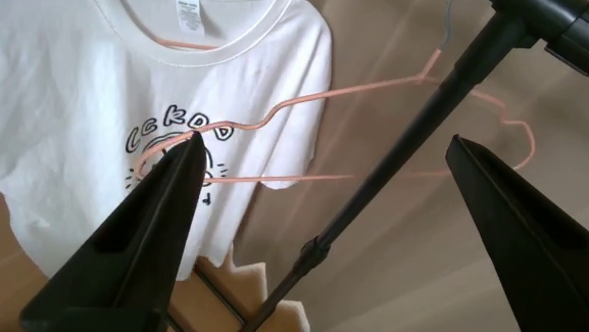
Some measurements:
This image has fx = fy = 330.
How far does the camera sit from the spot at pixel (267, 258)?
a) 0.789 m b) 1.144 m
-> b
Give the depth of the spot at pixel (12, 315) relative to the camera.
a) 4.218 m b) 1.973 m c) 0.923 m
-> c
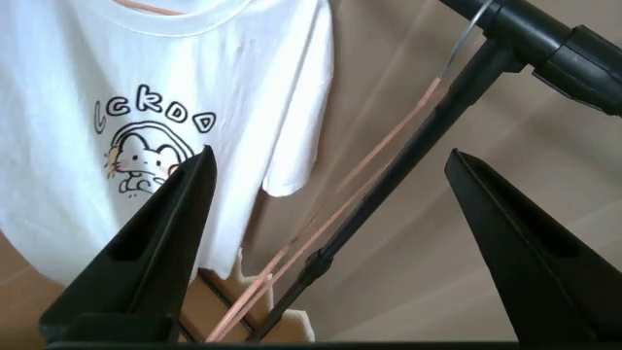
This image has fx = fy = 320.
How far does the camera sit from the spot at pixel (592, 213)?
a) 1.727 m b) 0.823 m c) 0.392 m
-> c
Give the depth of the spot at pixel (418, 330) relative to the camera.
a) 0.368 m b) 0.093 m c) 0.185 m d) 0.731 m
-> d
